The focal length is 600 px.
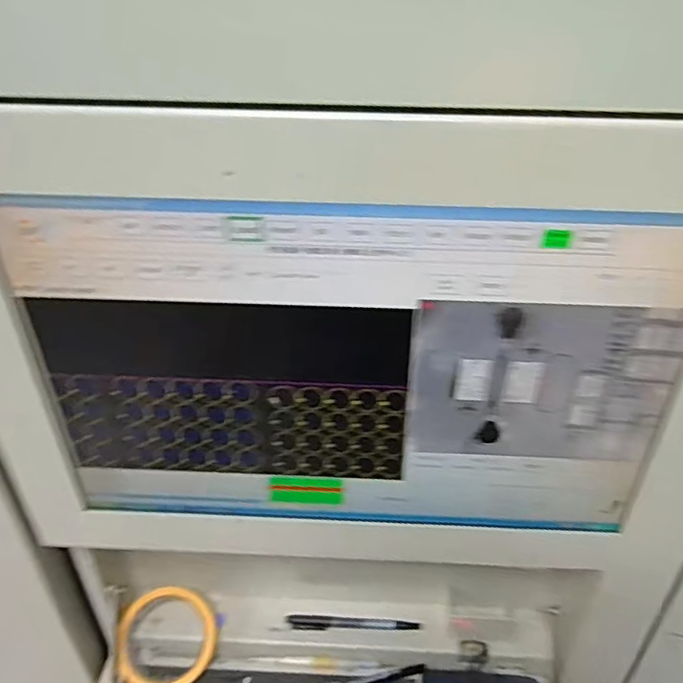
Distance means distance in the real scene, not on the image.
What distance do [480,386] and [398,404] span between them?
2.13 inches

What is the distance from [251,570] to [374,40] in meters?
0.594

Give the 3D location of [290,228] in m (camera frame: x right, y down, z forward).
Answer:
(-0.027, -0.062, 0.329)

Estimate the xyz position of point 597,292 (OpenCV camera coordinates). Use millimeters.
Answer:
(147, -28, 336)

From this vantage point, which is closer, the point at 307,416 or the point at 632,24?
the point at 307,416

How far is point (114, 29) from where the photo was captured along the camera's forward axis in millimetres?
506

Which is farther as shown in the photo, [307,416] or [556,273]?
[307,416]

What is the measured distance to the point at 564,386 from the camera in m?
0.377

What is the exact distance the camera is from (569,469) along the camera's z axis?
1.367ft

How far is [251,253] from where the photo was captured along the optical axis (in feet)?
1.115

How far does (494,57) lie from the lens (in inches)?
26.27

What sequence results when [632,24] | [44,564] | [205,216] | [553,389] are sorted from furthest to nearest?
[632,24] > [44,564] > [553,389] > [205,216]

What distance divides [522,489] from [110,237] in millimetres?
324

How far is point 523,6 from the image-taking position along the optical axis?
63.6cm

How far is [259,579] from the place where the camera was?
0.654 m

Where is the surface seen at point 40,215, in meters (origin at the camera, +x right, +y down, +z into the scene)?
(-0.166, -0.070, 0.338)

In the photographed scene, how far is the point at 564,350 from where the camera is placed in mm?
361

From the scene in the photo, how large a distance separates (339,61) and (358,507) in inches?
18.83

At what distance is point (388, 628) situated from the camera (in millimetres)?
611

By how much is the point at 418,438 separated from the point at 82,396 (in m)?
0.229

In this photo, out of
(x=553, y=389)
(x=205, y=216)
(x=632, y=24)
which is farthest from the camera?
(x=632, y=24)

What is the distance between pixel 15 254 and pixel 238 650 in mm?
472

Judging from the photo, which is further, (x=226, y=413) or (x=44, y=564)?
(x=44, y=564)
